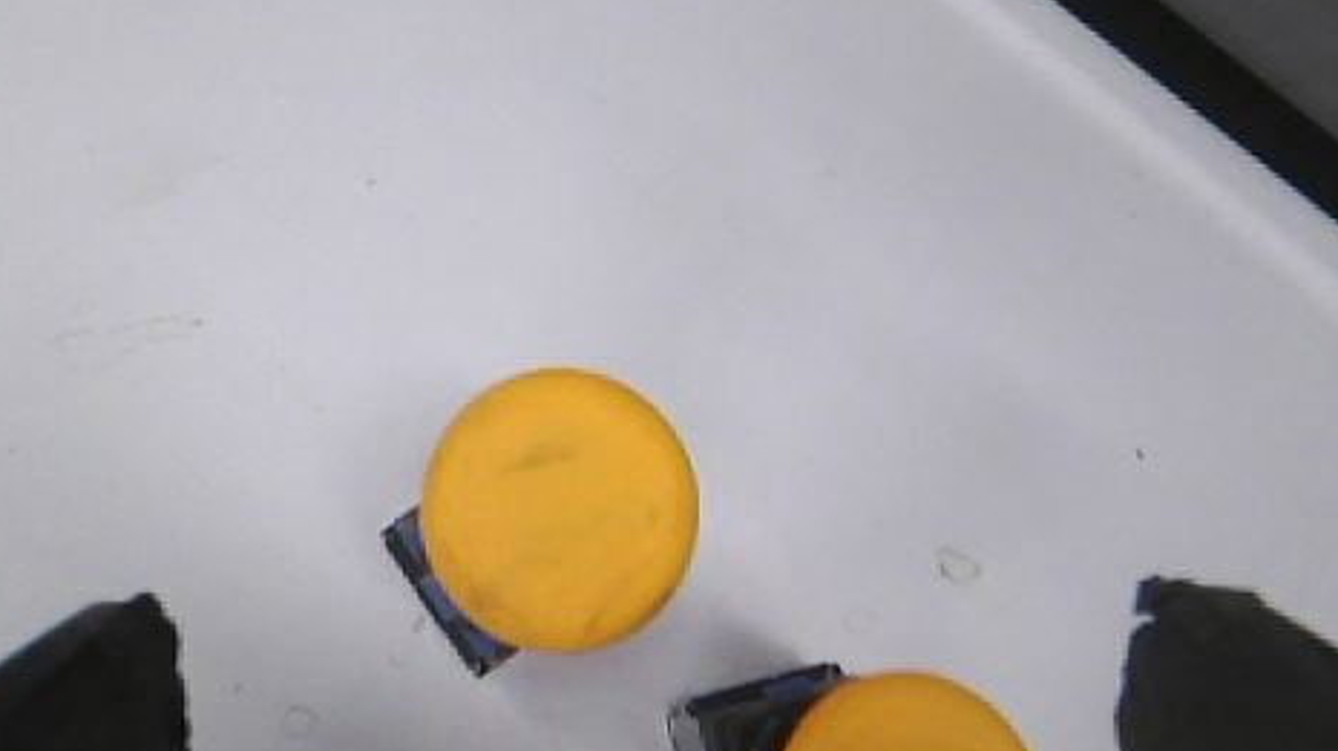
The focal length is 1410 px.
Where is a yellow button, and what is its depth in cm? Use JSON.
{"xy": [559, 490], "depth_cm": 18.9}
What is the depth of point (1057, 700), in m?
0.273
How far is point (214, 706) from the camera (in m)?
0.242
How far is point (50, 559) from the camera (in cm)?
24.2
